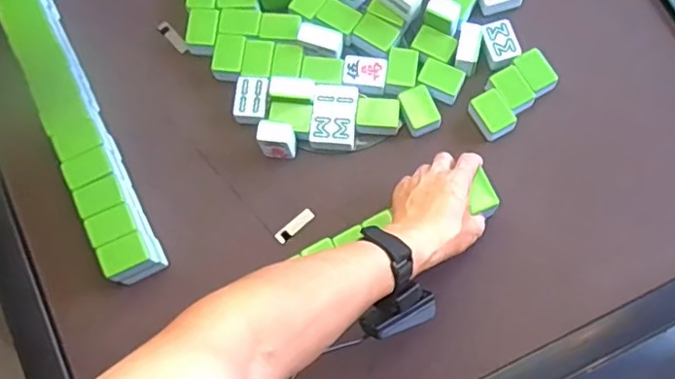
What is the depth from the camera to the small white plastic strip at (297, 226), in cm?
68.5
